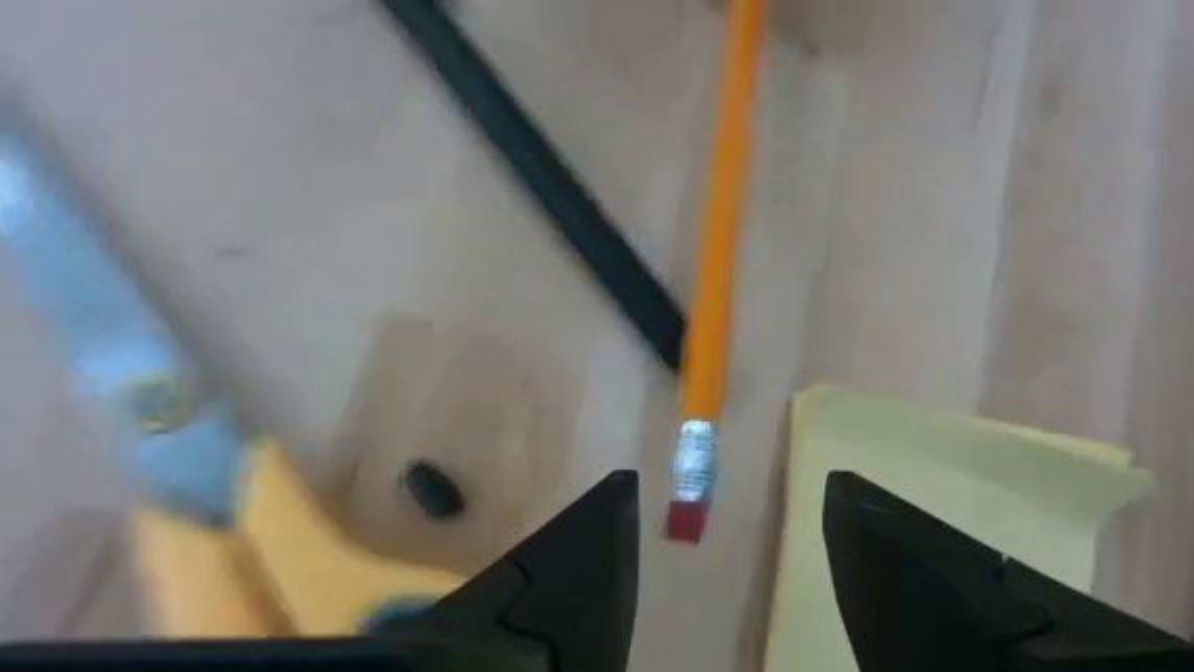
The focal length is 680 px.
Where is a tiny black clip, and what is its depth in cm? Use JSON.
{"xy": [435, 487], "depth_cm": 13.3}
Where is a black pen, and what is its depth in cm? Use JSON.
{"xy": [547, 178], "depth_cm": 14.3}
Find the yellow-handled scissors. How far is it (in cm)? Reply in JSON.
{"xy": [274, 520], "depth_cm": 12.0}
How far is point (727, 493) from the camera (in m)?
0.149
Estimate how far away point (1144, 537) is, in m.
0.173
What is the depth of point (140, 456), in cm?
12.1
